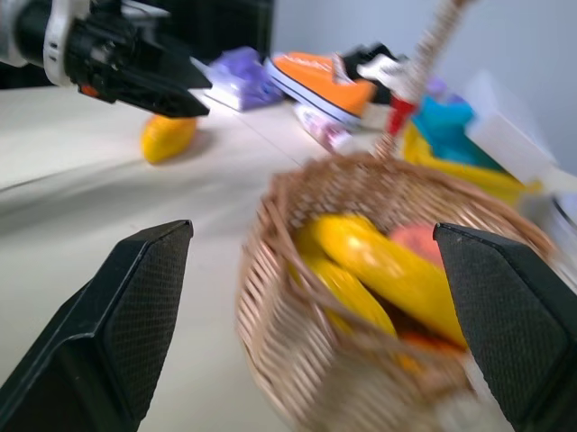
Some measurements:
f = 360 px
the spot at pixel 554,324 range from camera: 2.3in.
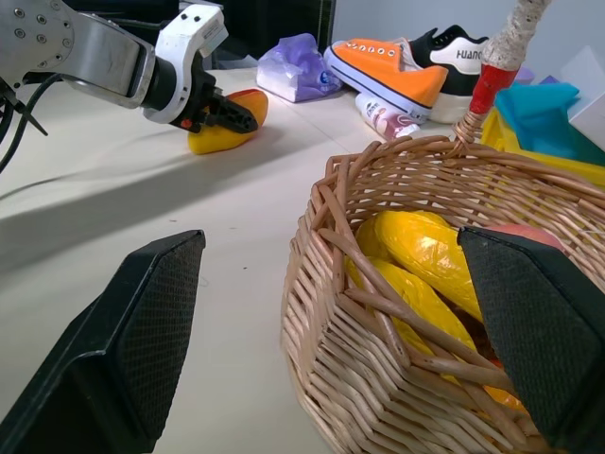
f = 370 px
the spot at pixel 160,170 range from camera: 15.1in.
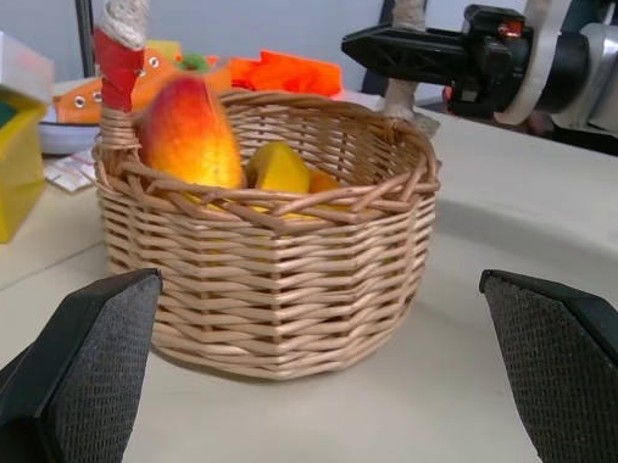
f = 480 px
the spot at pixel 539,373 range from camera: 3.3in.
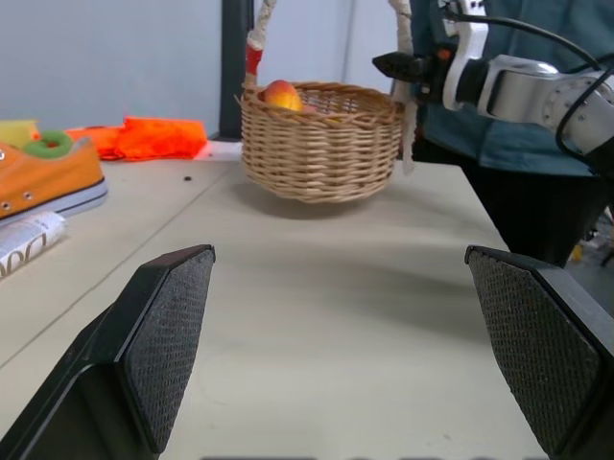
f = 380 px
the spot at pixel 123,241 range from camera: 15.0in.
